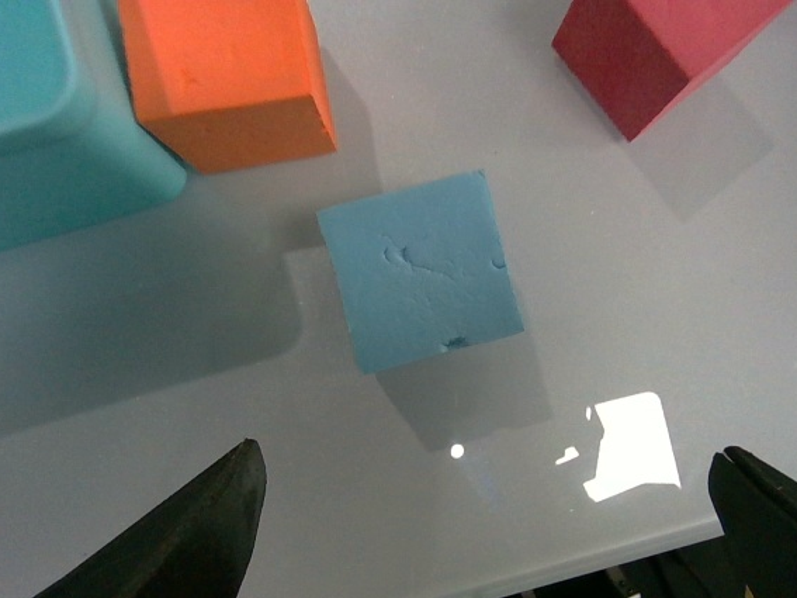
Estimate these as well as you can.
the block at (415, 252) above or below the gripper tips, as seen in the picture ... Above.
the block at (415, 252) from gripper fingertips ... 10.3 cm.
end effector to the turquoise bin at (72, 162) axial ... 10.2 cm.
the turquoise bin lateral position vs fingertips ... Left: 12.1 cm.
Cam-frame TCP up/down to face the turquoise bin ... Up.
